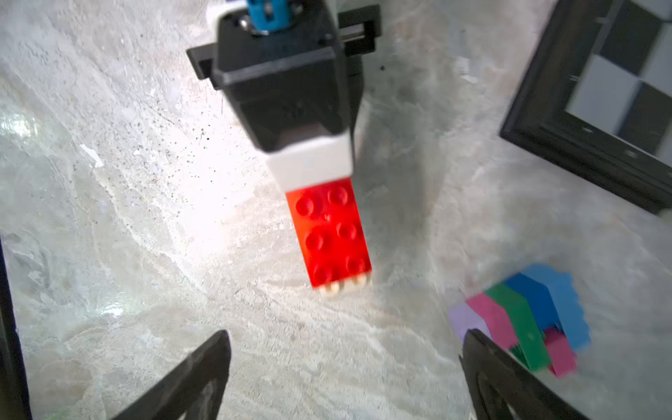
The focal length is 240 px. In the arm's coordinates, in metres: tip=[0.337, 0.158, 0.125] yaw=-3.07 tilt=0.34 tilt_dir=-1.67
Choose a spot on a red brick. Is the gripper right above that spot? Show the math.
Red brick: at (333, 237)
Going straight down, the gripper lands at: (339, 286)
Error right in the image ≈ -0.004 m
Error up in the image ≈ 0.028 m
Image right, in the arm's axes = (cos(yaw), sin(yaw)) = (cos(-3.07), sin(-3.07)) = (-0.997, -0.072)
Image up, in the arm's axes = (-sin(yaw), cos(yaw)) = (0.072, -0.997)
Move = error right × image right + error up × image up = -0.004 × (-0.997, -0.072) + 0.028 × (0.072, -0.997) = (0.006, -0.028) m
Goal = tip + move = (0.337, 0.158) + (0.006, -0.028) = (0.343, 0.130) m
Length of the move = √(0.006² + (-0.028)²) = 0.029 m
Lined up (within 0.02 m)? 0.029 ≥ 0.02, so no
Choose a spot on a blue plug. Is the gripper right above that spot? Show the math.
Blue plug: at (267, 15)
Going straight down, the gripper lands at: (339, 286)
Error right in the image ≈ -0.023 m
Error up in the image ≈ 0.104 m
Image right, in the arm's axes = (cos(yaw), sin(yaw)) = (cos(-3.07), sin(-3.07)) = (-0.997, -0.072)
Image up, in the arm's axes = (-sin(yaw), cos(yaw)) = (0.072, -0.997)
Move = error right × image right + error up × image up = -0.023 × (-0.997, -0.072) + 0.104 × (0.072, -0.997) = (0.030, -0.102) m
Goal = tip + move = (0.337, 0.158) + (0.030, -0.102) = (0.367, 0.056) m
Length of the move = √(0.030² + (-0.102)²) = 0.106 m
Lined up (within 0.02 m)? 0.106 ≥ 0.02, so no
